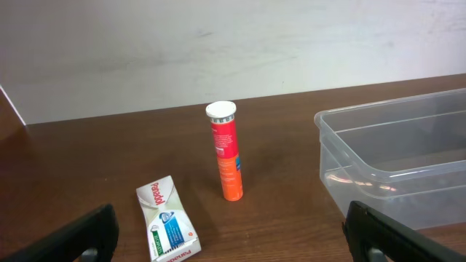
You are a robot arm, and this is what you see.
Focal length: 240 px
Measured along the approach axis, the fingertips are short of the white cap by 7.1 inches.
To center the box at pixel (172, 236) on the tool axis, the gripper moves 2.5 inches left and 5.4 inches down.
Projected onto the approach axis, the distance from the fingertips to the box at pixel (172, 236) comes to 4.1 inches.
